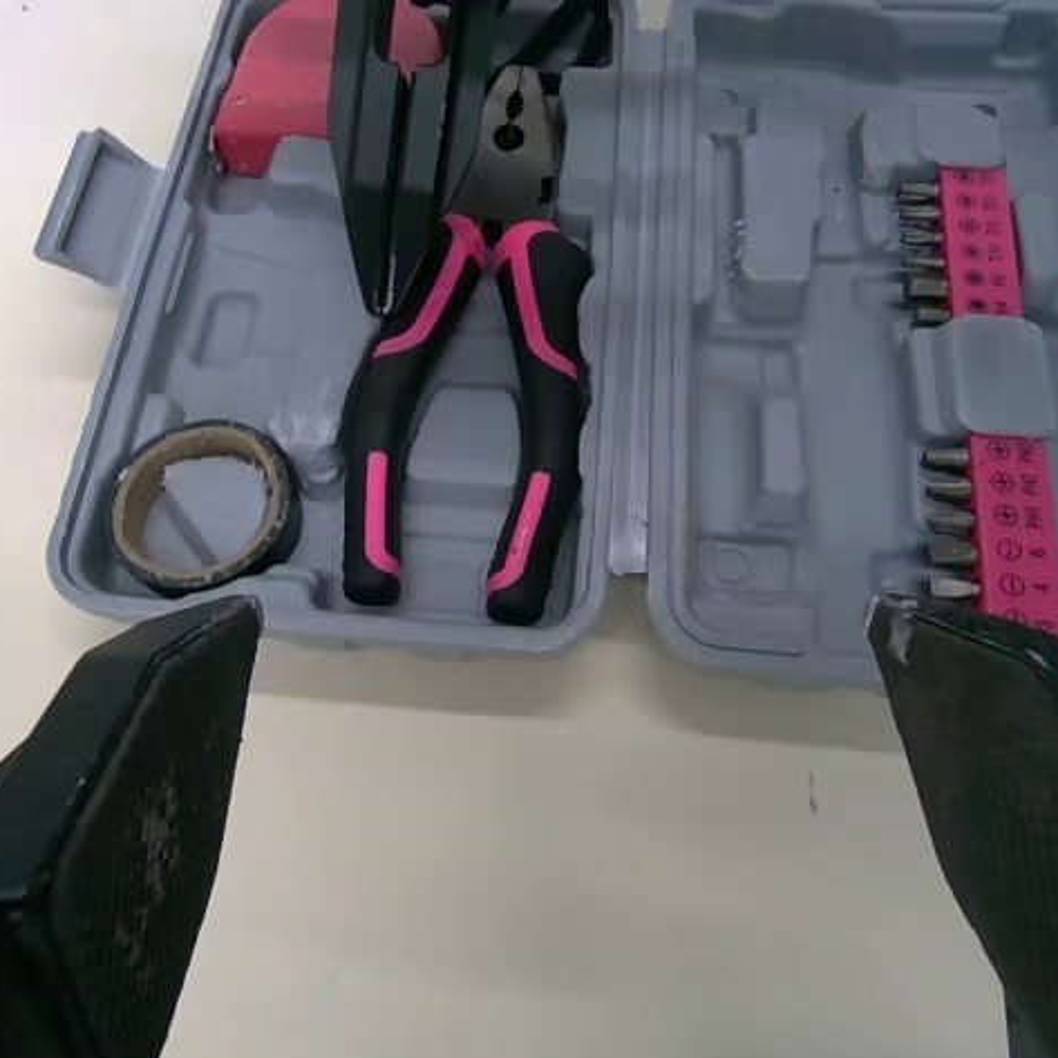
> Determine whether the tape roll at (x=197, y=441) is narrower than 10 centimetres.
yes
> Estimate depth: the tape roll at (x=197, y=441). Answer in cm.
Approximately 20.1 centimetres.
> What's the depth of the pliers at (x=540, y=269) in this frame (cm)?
Maybe 21.0 centimetres.
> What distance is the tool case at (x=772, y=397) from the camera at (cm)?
Around 20.3 centimetres.
